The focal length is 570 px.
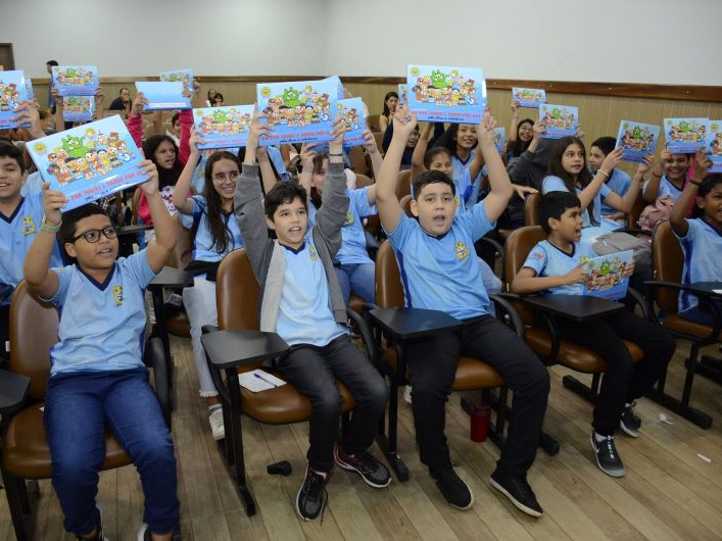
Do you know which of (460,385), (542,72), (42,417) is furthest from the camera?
(542,72)

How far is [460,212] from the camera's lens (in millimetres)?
2886

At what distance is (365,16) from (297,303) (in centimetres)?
943

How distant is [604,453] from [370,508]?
3.67 feet

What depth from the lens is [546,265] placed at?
110 inches

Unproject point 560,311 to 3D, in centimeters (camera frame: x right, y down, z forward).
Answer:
(84, 17, 239)

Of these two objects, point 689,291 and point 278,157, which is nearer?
point 689,291

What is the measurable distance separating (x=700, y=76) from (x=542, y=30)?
1991mm

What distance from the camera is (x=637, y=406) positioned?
3160 mm

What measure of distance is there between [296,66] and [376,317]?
11.6 m

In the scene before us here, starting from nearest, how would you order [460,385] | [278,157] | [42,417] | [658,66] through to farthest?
[42,417], [460,385], [278,157], [658,66]

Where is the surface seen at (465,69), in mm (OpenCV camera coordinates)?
(533, -1027, 2914)

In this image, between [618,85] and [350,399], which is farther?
[618,85]

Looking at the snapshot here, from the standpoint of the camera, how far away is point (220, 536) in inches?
85.1

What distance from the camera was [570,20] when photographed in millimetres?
5846

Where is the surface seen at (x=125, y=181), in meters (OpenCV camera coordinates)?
(-0.87, -0.33, 2.08)

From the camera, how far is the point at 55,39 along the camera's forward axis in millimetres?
10951

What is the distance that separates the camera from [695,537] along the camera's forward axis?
7.27 feet

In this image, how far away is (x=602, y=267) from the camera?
2605 mm

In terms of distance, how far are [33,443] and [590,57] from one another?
228 inches

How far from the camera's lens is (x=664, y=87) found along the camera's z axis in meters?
5.01

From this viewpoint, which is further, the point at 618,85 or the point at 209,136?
the point at 618,85

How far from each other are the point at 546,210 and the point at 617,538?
1.51 metres
